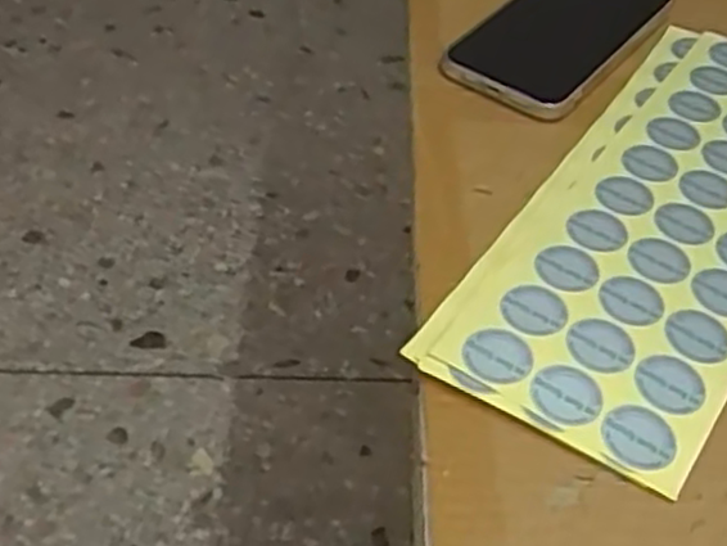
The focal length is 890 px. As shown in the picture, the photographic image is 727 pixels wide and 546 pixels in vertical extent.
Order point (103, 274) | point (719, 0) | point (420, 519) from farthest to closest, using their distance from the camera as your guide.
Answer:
1. point (103, 274)
2. point (719, 0)
3. point (420, 519)

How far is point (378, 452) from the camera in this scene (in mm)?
1139

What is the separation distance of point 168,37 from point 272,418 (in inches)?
33.74

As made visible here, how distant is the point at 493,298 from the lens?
35.0 centimetres

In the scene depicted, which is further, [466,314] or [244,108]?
[244,108]

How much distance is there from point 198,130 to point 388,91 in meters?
0.34

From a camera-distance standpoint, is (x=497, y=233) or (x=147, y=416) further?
(x=147, y=416)

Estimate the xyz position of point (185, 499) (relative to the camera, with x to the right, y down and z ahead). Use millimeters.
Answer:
(-218, 278, 1101)

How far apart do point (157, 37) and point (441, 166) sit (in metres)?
1.40

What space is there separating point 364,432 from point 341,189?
0.47m

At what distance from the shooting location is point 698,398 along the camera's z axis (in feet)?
1.05

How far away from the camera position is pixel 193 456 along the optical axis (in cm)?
113.7

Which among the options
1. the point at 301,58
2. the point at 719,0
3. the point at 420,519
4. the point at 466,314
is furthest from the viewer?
the point at 301,58

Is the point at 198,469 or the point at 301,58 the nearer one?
the point at 198,469

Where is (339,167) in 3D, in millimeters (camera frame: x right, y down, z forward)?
(-39, -177, 1494)

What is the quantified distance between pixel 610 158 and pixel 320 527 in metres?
0.77

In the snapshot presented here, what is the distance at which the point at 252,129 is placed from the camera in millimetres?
1587

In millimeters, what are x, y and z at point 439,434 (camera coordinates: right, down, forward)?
(27, 57, 313)

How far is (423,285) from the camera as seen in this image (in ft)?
1.18

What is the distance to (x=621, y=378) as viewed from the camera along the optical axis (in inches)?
12.79

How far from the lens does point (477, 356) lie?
1.073 ft

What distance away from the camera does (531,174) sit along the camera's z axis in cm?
40.4

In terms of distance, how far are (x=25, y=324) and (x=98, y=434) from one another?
227mm
